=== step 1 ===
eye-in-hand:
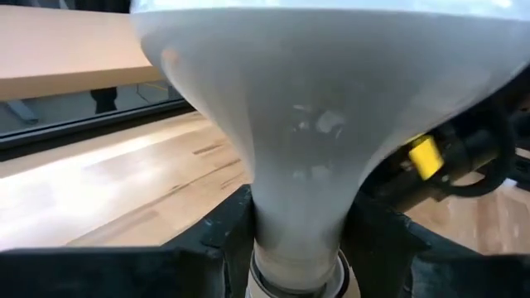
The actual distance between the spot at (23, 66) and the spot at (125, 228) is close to 11 inches.
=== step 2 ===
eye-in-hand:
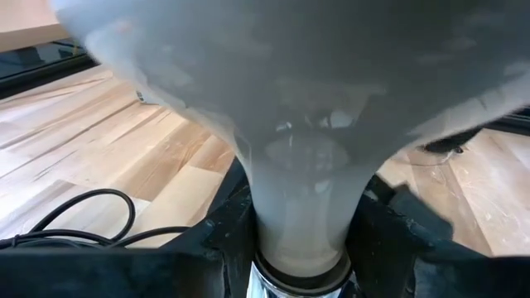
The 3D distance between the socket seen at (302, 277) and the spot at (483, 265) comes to 2 inches.
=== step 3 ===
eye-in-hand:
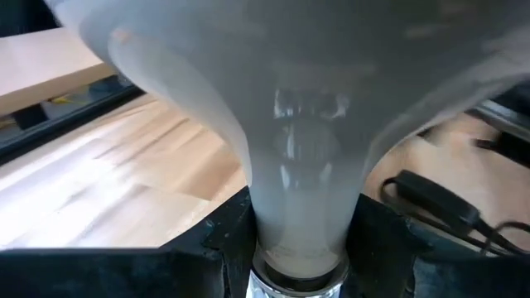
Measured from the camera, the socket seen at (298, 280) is 3 inches away.
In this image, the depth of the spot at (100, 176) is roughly 10 inches.
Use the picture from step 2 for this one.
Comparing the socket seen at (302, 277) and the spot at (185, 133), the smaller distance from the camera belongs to the socket seen at (302, 277).
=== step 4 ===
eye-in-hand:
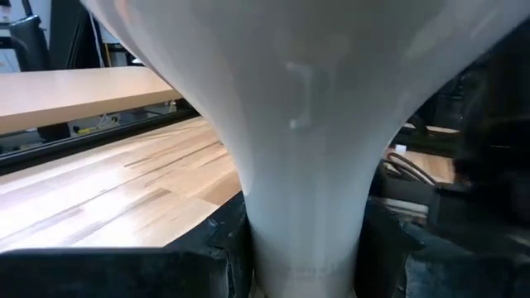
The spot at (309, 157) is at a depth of 2 inches.
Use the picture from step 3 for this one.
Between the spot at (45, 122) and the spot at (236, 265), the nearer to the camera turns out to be the spot at (236, 265).
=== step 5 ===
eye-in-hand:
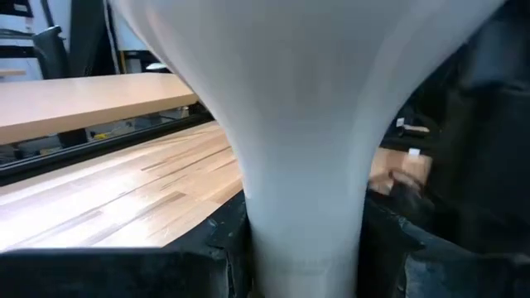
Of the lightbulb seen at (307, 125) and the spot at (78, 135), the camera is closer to the lightbulb seen at (307, 125).
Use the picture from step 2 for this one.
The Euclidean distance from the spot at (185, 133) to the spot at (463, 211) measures 10 inches.
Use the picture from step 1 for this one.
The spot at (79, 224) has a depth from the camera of 8 inches.
